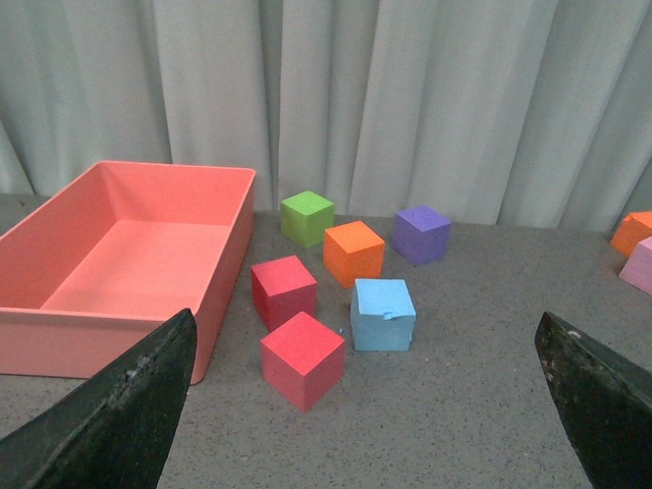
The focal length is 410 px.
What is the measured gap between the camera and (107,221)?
0.633 meters

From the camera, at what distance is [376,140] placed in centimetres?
63.8

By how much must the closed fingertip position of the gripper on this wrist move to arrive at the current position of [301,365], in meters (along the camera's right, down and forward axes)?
(-0.032, 0.085, 0.264)

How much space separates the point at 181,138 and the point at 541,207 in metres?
0.626

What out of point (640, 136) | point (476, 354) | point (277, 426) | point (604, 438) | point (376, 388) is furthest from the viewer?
point (640, 136)

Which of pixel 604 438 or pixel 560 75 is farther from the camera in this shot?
pixel 560 75

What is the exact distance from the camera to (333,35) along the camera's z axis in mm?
576

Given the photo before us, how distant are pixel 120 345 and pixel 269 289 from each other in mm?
156

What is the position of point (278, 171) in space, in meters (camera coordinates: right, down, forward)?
(-0.077, -0.130, 0.673)

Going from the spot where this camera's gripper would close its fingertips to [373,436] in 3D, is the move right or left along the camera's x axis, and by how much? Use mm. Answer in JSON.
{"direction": "right", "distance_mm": 34}

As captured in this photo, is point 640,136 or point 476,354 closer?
point 476,354

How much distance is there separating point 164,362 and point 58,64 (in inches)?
28.62

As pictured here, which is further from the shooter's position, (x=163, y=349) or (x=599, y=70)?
(x=599, y=70)

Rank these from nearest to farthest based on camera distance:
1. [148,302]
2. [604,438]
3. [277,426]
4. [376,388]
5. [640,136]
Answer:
1. [604,438]
2. [277,426]
3. [376,388]
4. [148,302]
5. [640,136]

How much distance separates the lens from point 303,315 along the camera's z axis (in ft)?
1.363

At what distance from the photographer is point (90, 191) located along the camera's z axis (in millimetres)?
583

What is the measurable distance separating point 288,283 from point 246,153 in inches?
11.80

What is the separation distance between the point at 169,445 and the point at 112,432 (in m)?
0.024

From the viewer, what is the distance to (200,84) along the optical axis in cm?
60.9

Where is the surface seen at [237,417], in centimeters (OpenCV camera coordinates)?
(-8.3, 15.7, 38.2)

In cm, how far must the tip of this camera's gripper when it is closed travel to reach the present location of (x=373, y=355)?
37.3

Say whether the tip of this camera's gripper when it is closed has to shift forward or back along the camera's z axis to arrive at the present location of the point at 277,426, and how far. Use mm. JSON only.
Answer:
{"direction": "forward", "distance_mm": 275}

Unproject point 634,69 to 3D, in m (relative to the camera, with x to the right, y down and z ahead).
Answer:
(0.457, -0.268, 0.597)

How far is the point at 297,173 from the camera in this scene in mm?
677

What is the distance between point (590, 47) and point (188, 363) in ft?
2.292

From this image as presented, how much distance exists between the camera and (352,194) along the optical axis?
70.7cm

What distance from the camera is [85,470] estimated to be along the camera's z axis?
0.061m
